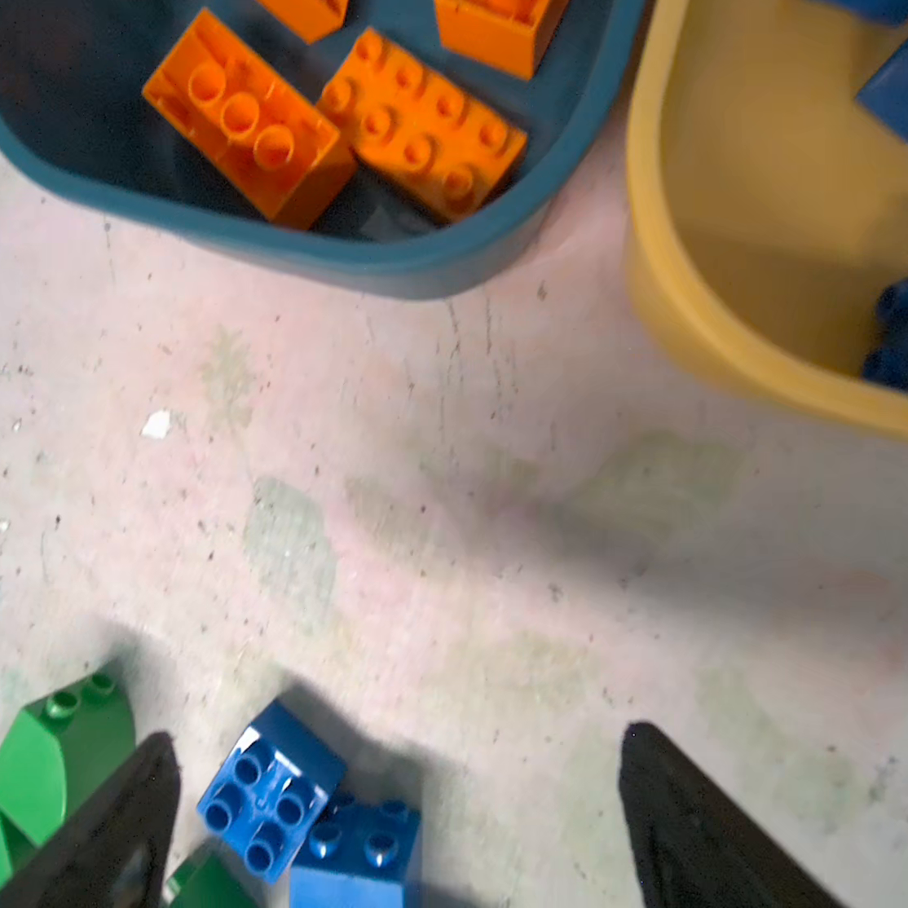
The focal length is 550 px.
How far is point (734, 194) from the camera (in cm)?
16.1
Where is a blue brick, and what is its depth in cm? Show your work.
Position in the image: (275, 783)
Edge pixels: (225, 762), (316, 820)
Apparent size = √((316 - 225)² + (820 - 762)²) = 108 px
Physical size ≈ 3.1 cm
Distance = focal length × physical size / apparent size = 550 × 3.1 / 108 = 15.8 cm
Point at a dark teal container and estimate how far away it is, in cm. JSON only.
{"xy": [84, 2], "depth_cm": 16.5}
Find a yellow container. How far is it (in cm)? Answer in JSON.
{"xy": [791, 209], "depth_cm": 15.8}
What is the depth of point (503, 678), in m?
0.17
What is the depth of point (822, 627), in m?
0.15
